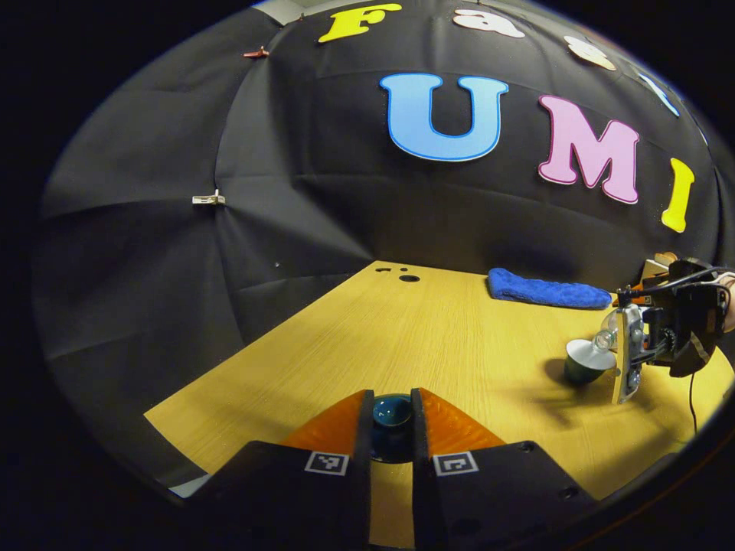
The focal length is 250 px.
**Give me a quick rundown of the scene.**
Fisheye view from a gripper with orange fingers over a light wood table, with black sheeting hung behind it and big colourful letters stuck on. A rolled blue cloth lies toward the back of the table. On the right there's another mechanical device near a cup that is white inside and dark green outside.

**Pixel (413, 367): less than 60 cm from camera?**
Yep.

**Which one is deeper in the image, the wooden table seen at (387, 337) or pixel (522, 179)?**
Pixel (522, 179).

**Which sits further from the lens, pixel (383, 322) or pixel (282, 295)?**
Pixel (282, 295).

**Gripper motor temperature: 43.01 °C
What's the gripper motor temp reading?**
43.01 °C

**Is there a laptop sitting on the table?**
No, there's no laptop on the table.

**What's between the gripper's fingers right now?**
A dark teal cup

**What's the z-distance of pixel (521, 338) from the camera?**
36.2 cm.

